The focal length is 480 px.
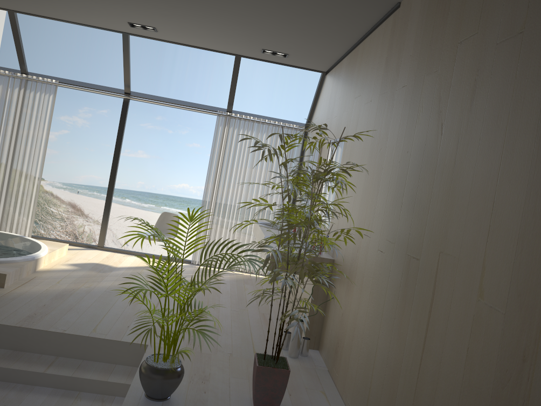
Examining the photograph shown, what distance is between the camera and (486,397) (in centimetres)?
169

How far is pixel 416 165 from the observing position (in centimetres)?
261

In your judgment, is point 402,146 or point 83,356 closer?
point 402,146

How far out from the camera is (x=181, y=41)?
5569mm

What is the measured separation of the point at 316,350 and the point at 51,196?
1350cm

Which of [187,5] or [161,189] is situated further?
[161,189]

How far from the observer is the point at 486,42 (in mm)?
2050

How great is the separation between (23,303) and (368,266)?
9.15ft

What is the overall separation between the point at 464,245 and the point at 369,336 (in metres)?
1.15

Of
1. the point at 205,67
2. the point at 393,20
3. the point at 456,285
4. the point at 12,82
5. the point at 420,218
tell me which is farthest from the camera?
the point at 205,67

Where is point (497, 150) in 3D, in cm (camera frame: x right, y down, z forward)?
(88, -20, 184)

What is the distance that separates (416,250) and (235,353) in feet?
6.01

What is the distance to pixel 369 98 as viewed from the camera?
3.75m

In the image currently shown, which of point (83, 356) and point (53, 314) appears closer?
point (83, 356)

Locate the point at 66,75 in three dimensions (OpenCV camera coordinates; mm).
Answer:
(-6512, -4047, 14945)

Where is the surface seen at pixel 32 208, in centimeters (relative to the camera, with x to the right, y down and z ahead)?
(-309, 7, 619)

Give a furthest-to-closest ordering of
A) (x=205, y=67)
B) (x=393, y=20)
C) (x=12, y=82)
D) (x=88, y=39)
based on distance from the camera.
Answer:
(x=205, y=67), (x=88, y=39), (x=12, y=82), (x=393, y=20)

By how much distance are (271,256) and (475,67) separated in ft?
7.64

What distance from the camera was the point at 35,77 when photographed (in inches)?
239

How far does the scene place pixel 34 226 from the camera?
1514 cm

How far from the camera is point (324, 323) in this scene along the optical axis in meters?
4.01

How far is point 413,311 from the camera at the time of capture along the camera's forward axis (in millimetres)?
2379

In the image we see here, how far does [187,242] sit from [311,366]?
44.1ft
